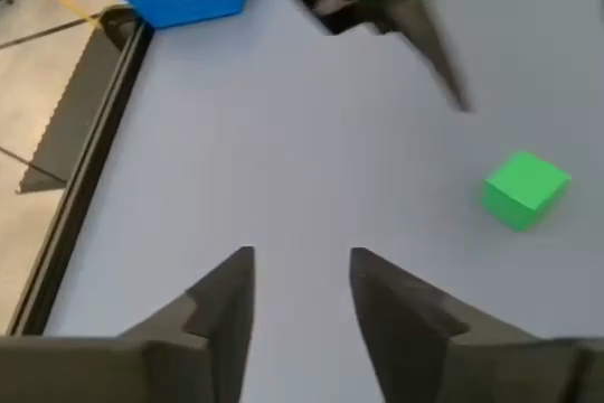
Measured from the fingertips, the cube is 17 cm away.
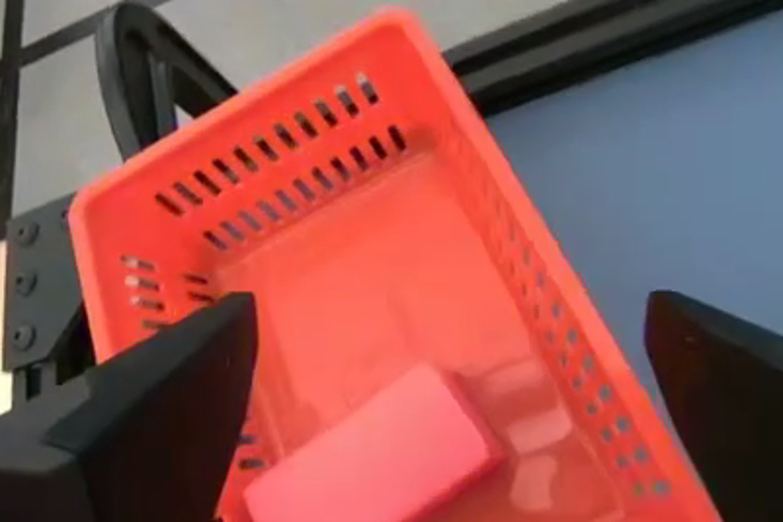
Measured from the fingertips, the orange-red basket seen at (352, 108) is 10 cm away.
